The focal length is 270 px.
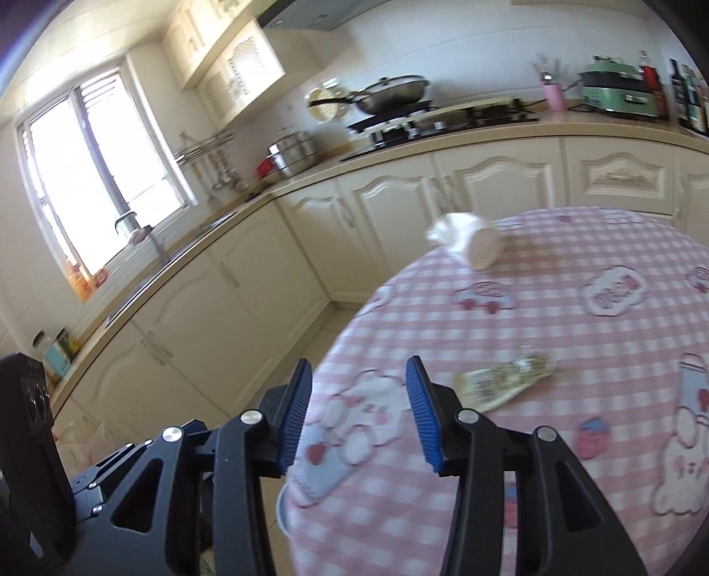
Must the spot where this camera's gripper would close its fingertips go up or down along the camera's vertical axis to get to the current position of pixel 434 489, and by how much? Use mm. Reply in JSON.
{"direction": "down", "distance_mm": 87}

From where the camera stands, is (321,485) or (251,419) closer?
(251,419)

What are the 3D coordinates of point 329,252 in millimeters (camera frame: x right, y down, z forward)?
(-133, -213, 1308)

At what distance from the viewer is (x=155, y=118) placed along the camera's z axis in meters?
1.074

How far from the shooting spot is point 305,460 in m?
0.190

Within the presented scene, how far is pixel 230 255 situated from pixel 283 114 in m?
1.107

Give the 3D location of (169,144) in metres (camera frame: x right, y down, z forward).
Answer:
(-1.163, -0.944, 1.200)

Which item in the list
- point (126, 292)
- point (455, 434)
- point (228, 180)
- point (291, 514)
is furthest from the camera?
point (228, 180)

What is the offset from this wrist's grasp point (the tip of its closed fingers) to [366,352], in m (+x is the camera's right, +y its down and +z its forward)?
(0.008, 0.018, 0.136)

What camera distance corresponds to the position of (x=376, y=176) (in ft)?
2.924

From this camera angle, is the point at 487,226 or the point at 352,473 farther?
the point at 487,226

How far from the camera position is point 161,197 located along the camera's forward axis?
136.4 centimetres

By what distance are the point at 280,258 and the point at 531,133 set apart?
1.167m

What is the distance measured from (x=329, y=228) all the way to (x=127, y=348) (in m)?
0.993

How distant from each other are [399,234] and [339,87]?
98.1cm

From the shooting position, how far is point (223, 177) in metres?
1.520

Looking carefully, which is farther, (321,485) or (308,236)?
(308,236)

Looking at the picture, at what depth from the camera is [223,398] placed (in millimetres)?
1072

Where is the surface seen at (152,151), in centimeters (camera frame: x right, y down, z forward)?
(-135.0, -96.2, 123.2)

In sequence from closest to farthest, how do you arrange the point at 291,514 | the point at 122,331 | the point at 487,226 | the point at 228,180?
the point at 291,514 < the point at 487,226 < the point at 122,331 < the point at 228,180

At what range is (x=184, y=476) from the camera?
5.3cm

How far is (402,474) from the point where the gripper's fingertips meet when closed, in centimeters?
9.3

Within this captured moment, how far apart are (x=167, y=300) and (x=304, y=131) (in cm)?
117.9

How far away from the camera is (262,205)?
3.899 ft

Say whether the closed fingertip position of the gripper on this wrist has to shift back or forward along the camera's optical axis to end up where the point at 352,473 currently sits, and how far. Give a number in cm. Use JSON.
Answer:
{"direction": "forward", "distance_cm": 4.0}

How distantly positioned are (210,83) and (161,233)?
1.029 metres

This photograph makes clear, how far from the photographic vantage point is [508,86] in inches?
31.07
